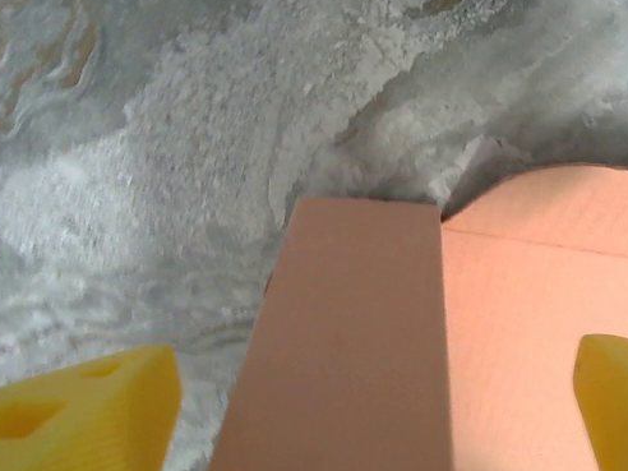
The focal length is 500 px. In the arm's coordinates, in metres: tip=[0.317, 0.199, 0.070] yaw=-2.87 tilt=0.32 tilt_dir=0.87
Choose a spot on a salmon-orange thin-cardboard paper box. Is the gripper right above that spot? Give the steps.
Salmon-orange thin-cardboard paper box: pixel (361, 384)
Where the gripper would land: (376, 364)
Offset right in the picture: about -0.002 m
Offset up in the picture: about -0.005 m
Picture right, in the arm's axes = (cos(yaw), sin(yaw)) = (cos(-2.87), sin(-2.87)) = (-0.963, -0.268)
Picture up, in the arm's axes = (-sin(yaw), cos(yaw)) = (0.268, -0.963)
Move = offset right * picture right + offset up * picture up = -0.002 * (-0.963, -0.268) + (-0.005) * (0.268, -0.963) = (0.001, 0.005) m
Goal = tip + move = (0.317, 0.199) + (0.001, 0.005) = (0.318, 0.204) m
Distance to move = sqrt(0.001^2 + 0.005^2) = 0.005 m
Lined up (within 0.02 m)? 0.005 < 0.02, so yes
